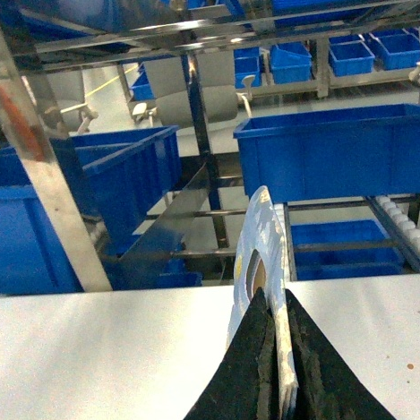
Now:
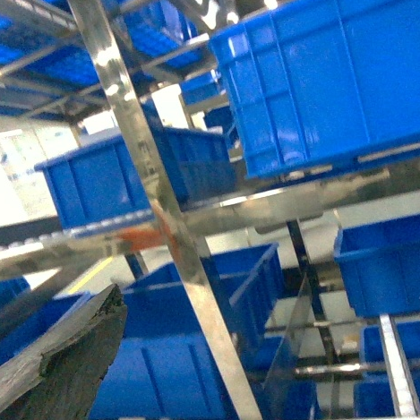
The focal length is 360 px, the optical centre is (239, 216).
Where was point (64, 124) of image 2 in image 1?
out of view
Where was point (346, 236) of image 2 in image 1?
[252, 122]
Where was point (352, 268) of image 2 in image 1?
[251, 148]
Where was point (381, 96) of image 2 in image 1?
out of view
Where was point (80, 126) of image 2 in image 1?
out of view
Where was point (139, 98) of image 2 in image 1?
out of view
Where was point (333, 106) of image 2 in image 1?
out of view
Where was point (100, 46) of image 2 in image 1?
out of view
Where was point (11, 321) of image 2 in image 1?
out of view
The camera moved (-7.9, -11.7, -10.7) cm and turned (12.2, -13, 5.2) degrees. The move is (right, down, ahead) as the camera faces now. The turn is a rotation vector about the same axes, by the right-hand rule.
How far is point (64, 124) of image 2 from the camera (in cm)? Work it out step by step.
In image 1: out of view, so can't triangulate
Depth ≈ 113.5 cm
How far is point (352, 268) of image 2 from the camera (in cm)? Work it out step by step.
In image 1: (251, 148)
Lens distortion: small
With the camera's turn undone = (251, 148) rotated by (-12.2, 13, -5.2) degrees = (331, 220)
Shift in y = 220 − 268 = -48 px
Pixels from centre = 220 − 216 = 4 px
Depth = (focal length × move down − pixels from centre × move ahead) ÷ shift = (360 × (-11.7) − 4 × (-10.7)) ÷ (-48) = (-4212 − (-42.8)) ÷ (-48) = -4169.2 ÷ (-48) = 86.9 cm
